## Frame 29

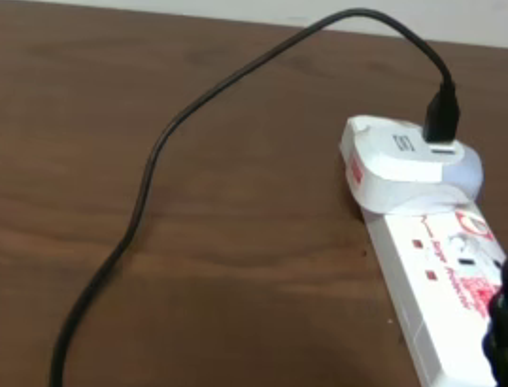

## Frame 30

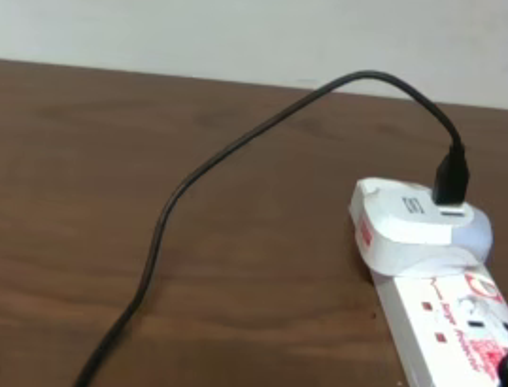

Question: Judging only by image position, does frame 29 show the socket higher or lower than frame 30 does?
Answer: higher

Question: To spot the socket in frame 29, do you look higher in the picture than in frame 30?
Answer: yes

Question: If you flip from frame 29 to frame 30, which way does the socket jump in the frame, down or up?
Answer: down

